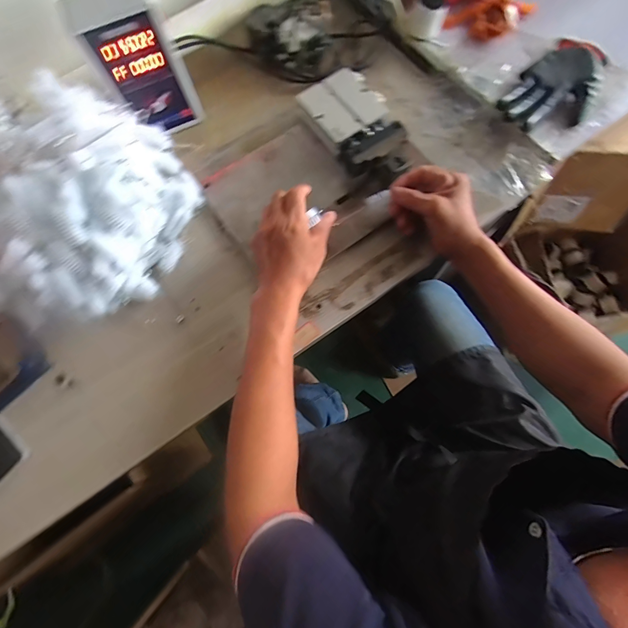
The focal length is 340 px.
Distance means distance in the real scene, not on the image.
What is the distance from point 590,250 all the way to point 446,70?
0.89m

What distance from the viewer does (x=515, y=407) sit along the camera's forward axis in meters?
0.52

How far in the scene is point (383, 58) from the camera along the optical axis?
0.58 meters

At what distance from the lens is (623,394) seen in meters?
0.35

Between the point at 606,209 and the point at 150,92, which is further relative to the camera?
the point at 606,209

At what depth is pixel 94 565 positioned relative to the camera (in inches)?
37.61

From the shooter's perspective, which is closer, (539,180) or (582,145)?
(539,180)

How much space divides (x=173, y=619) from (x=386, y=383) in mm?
849

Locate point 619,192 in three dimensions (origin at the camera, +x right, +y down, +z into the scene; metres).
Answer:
(0.664, -0.265, 0.736)

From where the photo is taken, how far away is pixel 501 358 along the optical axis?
584 mm

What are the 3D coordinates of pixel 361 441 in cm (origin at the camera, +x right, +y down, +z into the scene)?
(8.5, 22.6, 60.1)

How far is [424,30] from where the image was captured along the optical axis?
1.894 ft

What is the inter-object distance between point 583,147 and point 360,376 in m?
0.81

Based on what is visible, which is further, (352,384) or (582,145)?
(352,384)

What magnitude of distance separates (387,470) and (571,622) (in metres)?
0.39

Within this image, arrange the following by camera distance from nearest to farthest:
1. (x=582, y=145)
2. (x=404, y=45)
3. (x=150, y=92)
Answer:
(x=150, y=92)
(x=404, y=45)
(x=582, y=145)

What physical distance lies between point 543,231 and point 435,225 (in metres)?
0.63

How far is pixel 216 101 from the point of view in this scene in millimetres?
614

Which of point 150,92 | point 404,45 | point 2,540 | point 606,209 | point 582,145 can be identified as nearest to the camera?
point 2,540

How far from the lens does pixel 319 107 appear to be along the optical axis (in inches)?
19.92

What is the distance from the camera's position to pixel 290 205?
1.372 feet

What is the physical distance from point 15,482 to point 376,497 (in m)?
0.48

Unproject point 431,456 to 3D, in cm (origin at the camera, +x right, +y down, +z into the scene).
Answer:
(17.6, 21.3, 50.5)
